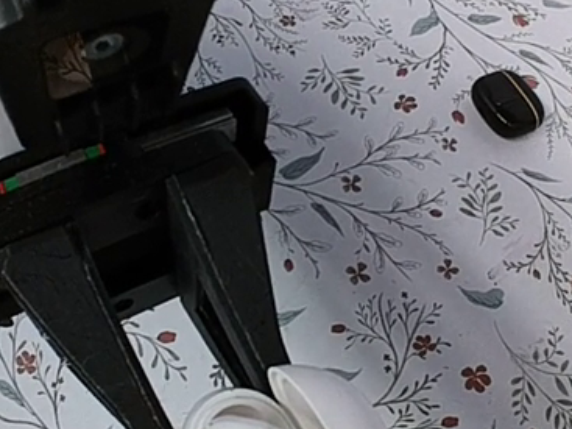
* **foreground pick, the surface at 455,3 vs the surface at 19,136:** surface at 19,136
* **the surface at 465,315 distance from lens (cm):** 29.4
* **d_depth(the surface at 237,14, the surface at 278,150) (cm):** 7.2
